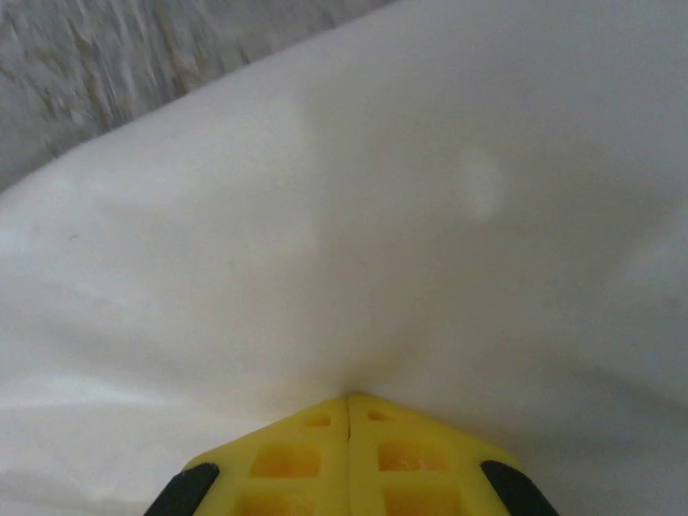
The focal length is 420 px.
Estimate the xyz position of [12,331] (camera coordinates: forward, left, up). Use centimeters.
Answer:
(11.8, 9.5, -2.1)

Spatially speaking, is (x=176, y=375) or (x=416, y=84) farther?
(x=176, y=375)

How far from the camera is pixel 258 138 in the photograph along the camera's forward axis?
0.087 metres

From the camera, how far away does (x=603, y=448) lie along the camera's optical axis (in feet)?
0.276

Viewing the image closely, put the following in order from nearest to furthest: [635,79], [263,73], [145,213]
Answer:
[635,79], [263,73], [145,213]

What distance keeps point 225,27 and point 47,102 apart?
2.22 inches

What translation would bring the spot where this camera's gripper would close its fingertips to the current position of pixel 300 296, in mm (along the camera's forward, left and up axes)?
(2, 11, 27)

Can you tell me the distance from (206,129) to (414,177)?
0.150ft

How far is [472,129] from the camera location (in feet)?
0.225

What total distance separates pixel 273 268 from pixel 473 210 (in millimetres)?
46

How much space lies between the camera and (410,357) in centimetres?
9.1

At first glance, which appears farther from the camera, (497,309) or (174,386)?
(174,386)

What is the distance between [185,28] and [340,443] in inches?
3.27

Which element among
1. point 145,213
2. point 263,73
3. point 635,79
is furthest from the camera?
point 145,213

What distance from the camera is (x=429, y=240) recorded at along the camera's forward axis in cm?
8.2

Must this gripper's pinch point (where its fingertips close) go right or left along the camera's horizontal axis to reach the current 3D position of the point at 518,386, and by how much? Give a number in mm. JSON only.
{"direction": "right", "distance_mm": 34}

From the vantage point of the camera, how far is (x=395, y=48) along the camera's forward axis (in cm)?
7.0

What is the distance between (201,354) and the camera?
4.24 inches

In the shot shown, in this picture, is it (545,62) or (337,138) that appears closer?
(545,62)

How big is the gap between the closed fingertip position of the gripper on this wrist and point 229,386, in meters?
0.034

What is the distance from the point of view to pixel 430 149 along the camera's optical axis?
7.5cm

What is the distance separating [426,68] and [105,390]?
11.6cm

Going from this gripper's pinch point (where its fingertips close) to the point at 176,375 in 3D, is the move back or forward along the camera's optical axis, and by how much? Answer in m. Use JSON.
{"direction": "forward", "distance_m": 0.018}

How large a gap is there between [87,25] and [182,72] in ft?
0.090

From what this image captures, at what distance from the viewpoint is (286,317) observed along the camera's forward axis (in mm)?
98

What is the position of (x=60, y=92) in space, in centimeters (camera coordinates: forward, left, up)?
(10.0, 6.9, 4.0)

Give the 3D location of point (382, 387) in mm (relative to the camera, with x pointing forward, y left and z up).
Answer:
(96, -8, -29)
